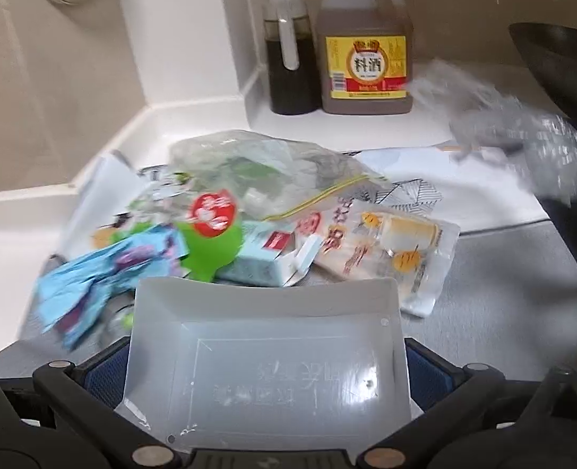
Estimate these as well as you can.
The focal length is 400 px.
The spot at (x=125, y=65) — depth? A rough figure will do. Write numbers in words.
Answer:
Four hundred eighty-three millimetres.
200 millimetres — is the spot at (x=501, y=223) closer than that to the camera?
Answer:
No.
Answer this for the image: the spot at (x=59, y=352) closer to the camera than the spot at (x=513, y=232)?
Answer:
Yes.
